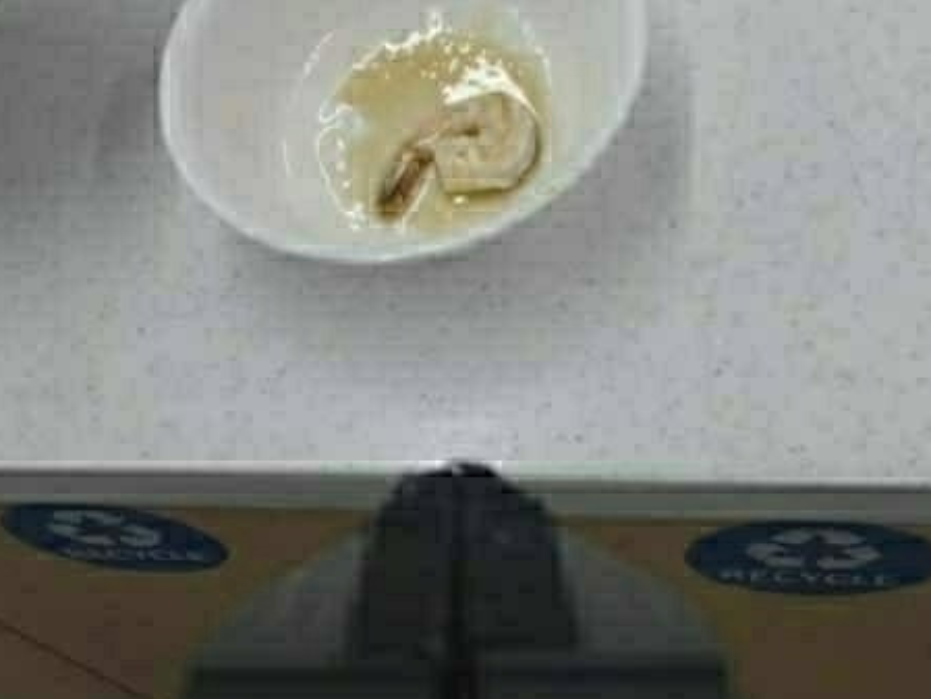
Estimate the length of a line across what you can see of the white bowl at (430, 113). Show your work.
Physical span ≈ 14.2 cm
Opposite edges: (162, 113), (629, 113)
Span in the image = 629 − 162 = 467 px
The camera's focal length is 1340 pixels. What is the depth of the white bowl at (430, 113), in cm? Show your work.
Distance = focal length × physical span ÷ span in the image = 1340 × 14.2 ÷ 467 = 40.7 cm
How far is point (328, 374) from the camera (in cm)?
41.4
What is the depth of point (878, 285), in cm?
39.3
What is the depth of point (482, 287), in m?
0.414
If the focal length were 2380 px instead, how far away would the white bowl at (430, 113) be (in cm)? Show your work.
Distance = focal length × physical span ÷ span in the image = 2380 × 14.2 ÷ 467 = 72.4 cm
